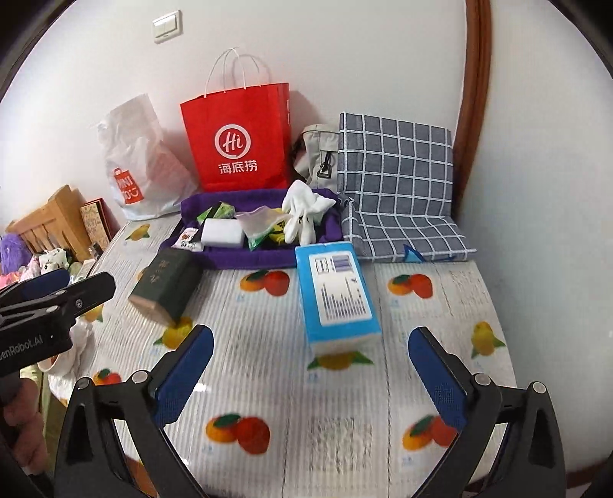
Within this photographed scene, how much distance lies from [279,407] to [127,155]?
57.1cm

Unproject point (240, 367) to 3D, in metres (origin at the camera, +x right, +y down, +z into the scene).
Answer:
(-0.097, 0.145, 0.287)

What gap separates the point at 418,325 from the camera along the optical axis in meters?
0.324

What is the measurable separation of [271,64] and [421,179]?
45.2cm

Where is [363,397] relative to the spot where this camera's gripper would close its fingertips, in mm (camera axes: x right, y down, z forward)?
(64, 135, 128)

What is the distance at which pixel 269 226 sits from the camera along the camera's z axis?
1.312 ft

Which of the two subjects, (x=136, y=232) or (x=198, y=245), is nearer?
(x=198, y=245)

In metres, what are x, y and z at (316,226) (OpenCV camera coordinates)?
(0.009, -0.068, 0.464)

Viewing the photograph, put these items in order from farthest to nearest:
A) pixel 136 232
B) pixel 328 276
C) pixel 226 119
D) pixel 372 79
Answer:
pixel 136 232 > pixel 372 79 > pixel 226 119 > pixel 328 276

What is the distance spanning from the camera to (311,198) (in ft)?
1.428

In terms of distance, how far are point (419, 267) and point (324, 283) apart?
0.204 meters

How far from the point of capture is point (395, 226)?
45.5cm

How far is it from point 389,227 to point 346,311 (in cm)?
24.2

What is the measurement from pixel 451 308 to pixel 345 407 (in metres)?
0.236

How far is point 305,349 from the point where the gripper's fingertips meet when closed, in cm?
19.8

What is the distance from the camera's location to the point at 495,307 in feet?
1.515

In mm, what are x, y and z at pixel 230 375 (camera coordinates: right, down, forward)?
(-109, 154, 278)

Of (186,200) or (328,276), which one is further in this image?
(186,200)

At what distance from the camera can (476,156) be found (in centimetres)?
50.1

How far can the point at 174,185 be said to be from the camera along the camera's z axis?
490mm

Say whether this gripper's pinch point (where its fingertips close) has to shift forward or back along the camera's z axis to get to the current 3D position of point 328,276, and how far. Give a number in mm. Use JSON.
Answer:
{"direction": "forward", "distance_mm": 190}

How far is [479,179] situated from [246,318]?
67.0 centimetres

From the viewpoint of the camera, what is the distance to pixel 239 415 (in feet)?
0.790

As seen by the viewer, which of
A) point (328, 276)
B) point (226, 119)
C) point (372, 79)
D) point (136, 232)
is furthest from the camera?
point (136, 232)

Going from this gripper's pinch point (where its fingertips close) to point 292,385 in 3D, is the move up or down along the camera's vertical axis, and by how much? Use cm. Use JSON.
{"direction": "down", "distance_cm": 12.3}

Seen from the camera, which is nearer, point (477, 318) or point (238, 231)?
point (477, 318)

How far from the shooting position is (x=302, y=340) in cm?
31.8
